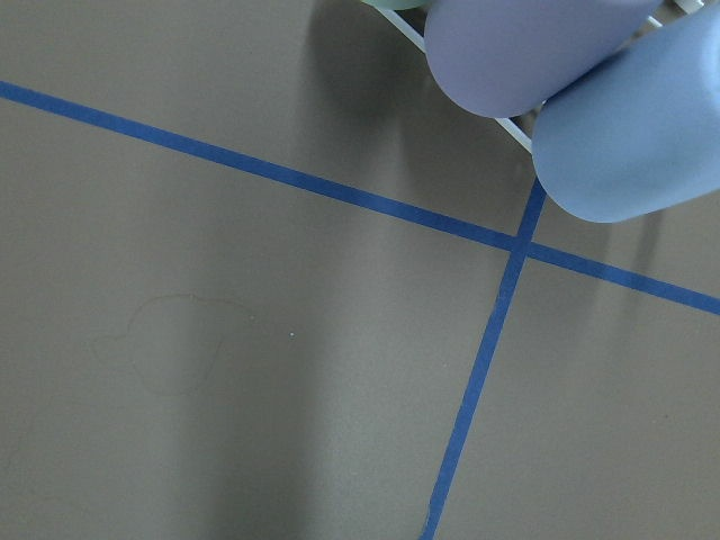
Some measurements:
what is distance of the surface at (446, 178) to the camera
Use cm. Just the number. -> 33.0
More than 80 centimetres between the camera and the surface at (388, 515)? Answer yes or no. -> no
the depth at the surface at (89, 291)? Use cm. Just the number. -> 34.1
Find the depth of the surface at (177, 212). Use cm. Just the number. -> 33.6
The surface at (14, 510) is how far from the camera? Use cm. Just the number. -> 35.3
Find the distance between the surface at (91, 243) and the camera. Use cm. Just the number. -> 33.9
Give me the depth of the surface at (439, 134). Use cm. Just the number. -> 32.8
